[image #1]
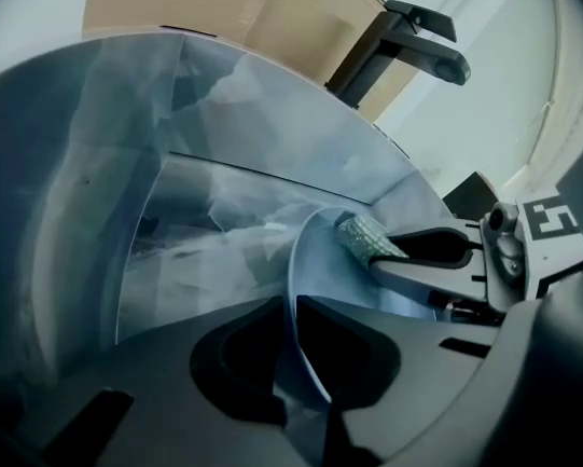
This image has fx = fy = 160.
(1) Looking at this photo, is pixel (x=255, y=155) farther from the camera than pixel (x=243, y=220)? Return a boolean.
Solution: True
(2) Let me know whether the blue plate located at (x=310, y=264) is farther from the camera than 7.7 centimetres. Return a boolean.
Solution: True
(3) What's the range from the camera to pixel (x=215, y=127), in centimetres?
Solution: 14.2 centimetres.
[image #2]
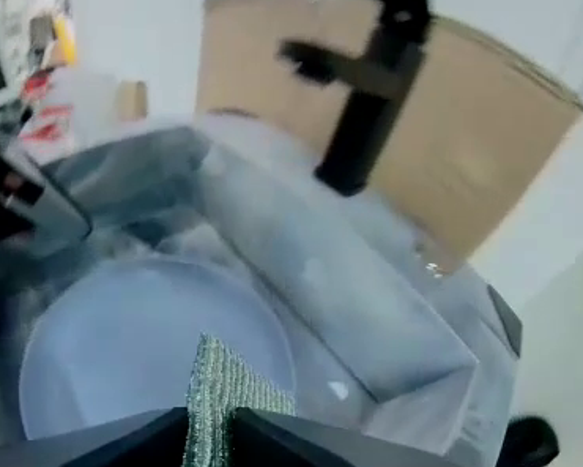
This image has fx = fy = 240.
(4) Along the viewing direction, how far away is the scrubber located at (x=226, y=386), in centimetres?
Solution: 9.6 centimetres.
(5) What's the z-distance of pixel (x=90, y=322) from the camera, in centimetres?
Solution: 17.2 centimetres.
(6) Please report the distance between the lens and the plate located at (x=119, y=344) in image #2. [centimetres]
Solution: 17.6 centimetres.
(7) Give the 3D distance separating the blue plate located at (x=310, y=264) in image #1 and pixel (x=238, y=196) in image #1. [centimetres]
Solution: 10.6 centimetres.
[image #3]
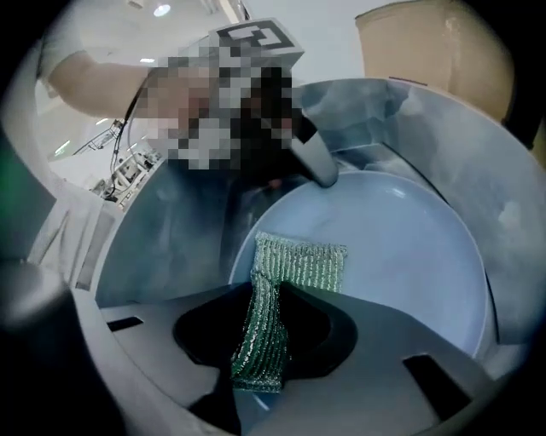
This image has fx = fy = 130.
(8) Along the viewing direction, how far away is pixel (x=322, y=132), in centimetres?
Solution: 18.7 centimetres.
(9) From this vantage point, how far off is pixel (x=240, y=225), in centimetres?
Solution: 18.5 centimetres.
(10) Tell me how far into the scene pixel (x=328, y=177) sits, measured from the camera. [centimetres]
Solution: 12.0 centimetres.
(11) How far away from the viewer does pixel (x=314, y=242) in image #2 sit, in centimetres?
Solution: 23.7 centimetres.
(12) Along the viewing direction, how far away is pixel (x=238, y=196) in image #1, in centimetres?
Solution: 17.3 centimetres.
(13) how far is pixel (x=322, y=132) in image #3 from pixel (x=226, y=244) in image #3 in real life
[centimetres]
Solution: 23.5 centimetres.
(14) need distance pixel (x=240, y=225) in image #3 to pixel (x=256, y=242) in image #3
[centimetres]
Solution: 7.8 centimetres.
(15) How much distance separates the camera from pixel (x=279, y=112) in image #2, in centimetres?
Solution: 38.0 centimetres.
